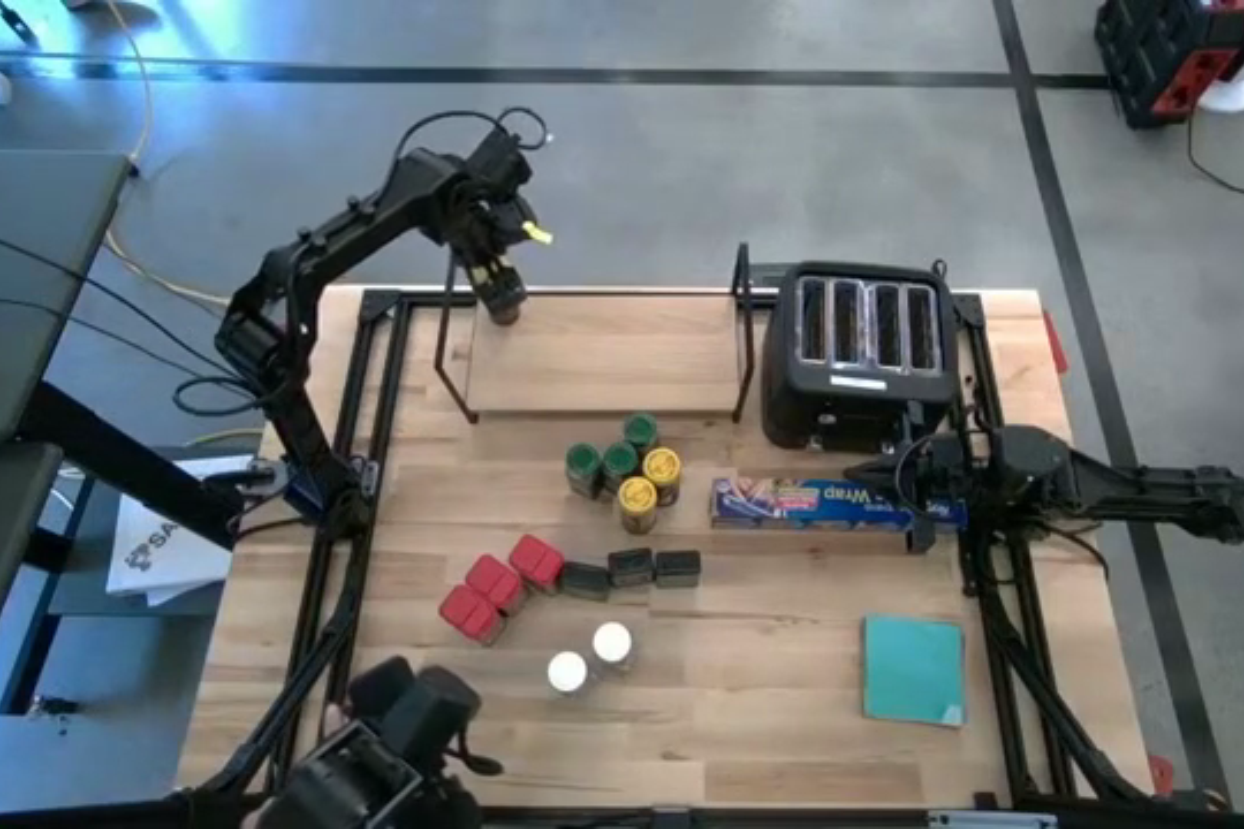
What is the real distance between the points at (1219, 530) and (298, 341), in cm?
106.7
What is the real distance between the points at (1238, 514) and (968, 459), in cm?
32.7
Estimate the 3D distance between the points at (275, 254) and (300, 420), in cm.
19.6
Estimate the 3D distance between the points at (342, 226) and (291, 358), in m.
0.140
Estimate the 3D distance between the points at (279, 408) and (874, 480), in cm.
67.3
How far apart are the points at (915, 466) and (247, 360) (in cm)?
73.8
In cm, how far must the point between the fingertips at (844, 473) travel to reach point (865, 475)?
2.5
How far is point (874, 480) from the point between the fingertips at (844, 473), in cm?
3.6
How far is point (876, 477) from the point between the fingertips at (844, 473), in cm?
3.8
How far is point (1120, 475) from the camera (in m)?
0.863
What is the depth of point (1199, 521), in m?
0.905
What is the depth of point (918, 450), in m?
0.878
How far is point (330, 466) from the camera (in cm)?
90.1
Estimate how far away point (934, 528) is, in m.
0.830
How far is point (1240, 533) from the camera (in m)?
0.883
